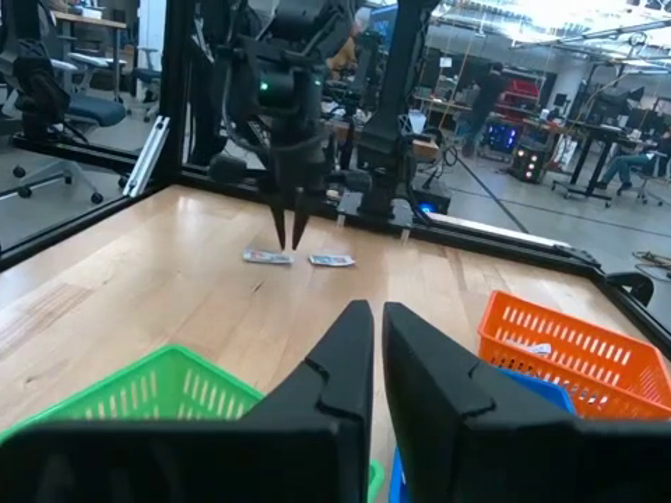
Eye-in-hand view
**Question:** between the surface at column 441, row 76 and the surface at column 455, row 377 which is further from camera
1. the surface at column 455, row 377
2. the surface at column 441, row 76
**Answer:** 2

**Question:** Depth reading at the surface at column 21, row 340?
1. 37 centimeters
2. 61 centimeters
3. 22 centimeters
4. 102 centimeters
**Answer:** 1

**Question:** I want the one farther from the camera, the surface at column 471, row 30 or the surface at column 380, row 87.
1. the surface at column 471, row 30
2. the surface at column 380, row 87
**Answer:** 1

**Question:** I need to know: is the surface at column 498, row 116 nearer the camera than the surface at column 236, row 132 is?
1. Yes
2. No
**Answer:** 2

